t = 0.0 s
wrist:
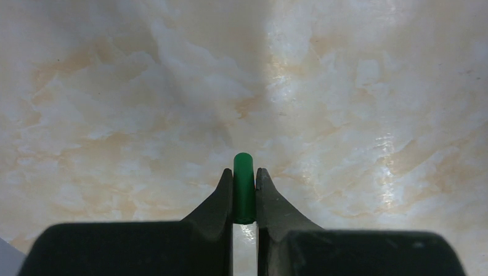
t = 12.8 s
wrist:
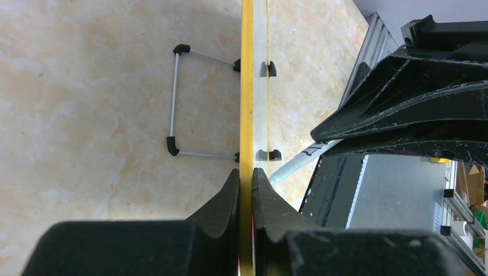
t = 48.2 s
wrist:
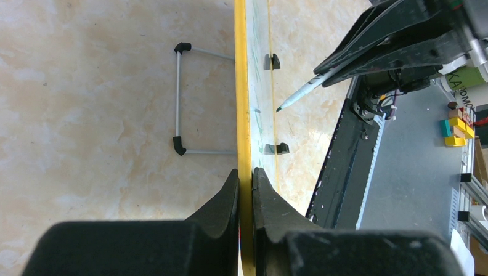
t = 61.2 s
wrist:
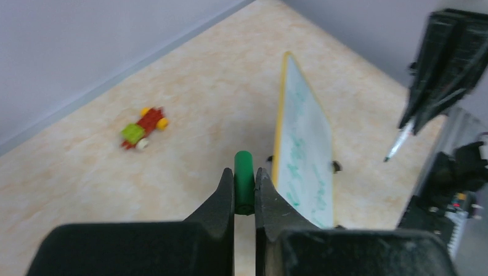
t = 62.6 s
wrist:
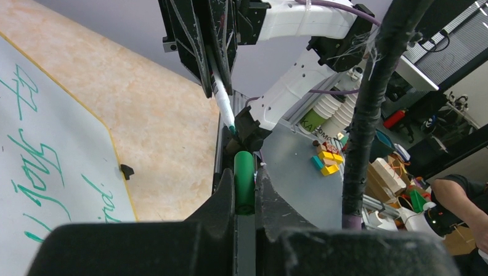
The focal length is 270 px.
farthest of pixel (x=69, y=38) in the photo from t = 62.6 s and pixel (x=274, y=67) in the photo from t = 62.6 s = Pixel (x=274, y=67) in the photo from t = 62.6 s.
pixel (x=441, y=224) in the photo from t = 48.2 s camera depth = 67.5 cm.
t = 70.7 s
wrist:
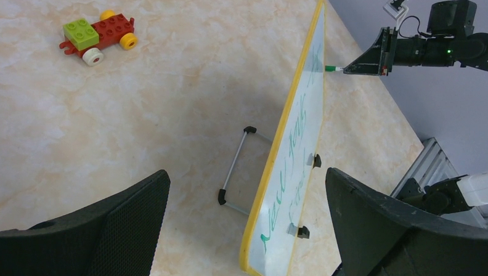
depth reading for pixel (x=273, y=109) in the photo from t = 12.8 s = 46.8 cm.
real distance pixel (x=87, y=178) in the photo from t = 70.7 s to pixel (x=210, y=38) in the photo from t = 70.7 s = 34.1 cm.
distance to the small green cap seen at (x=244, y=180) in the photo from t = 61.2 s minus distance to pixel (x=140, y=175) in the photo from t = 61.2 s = -41.5 cm.
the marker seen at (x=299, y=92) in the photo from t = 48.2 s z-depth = 28.1 cm.
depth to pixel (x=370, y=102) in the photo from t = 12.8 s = 17.9 cm.
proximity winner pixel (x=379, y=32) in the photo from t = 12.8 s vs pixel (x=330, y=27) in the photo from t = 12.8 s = Pixel (x=330, y=27) in the photo from t = 12.8 s.
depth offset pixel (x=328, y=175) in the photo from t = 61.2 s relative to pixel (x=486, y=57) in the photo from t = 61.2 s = 28.0 cm.
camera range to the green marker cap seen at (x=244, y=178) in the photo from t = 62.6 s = 13.4 cm.
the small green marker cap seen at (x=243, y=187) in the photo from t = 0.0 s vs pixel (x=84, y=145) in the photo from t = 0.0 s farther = Pixel (x=84, y=145) in the photo from t = 0.0 s.
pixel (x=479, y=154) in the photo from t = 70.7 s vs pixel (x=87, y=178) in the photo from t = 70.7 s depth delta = 38.1 cm.
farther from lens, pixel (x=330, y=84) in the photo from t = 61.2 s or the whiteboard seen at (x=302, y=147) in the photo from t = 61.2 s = Pixel (x=330, y=84) in the photo from t = 61.2 s.
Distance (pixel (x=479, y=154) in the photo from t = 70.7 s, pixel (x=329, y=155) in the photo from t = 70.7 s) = 51.1 cm.
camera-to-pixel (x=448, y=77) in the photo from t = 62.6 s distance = 400.3 cm.
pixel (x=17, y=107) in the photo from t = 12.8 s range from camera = 26.7 cm.
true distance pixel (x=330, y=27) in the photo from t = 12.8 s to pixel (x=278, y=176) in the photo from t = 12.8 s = 53.6 cm.
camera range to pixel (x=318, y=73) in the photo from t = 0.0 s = 15.1 cm.
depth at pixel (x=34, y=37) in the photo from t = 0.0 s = 13.5 cm.
